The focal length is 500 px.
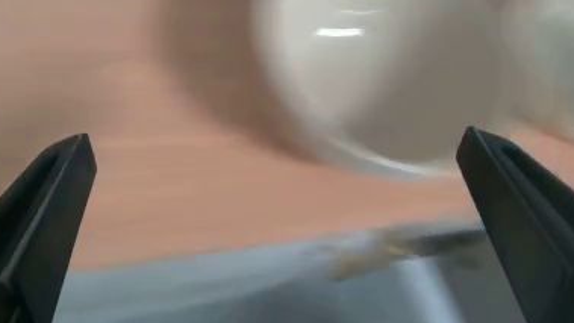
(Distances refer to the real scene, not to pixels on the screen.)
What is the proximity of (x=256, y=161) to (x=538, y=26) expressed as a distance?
0.228 meters

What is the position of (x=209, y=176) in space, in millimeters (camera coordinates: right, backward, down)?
(-36, -228, 7)

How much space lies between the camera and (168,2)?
259 mm

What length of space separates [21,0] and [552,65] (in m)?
0.317

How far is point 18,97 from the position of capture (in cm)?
21.3

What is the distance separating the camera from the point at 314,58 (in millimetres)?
274

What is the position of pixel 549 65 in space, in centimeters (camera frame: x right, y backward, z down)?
(16.7, -33.2, -6.1)

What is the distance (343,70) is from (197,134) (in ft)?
0.307

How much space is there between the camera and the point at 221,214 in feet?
0.736

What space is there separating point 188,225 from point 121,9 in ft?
0.386

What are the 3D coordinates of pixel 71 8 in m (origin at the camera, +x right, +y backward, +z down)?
(-0.108, -0.238, -0.077)

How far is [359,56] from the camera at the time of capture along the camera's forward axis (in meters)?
0.285

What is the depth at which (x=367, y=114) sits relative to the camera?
27.3cm

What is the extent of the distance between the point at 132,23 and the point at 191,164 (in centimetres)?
8.2

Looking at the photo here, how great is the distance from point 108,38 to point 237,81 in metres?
0.067

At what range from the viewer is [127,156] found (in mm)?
219

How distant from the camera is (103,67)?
0.232 metres

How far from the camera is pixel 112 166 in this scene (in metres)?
0.215
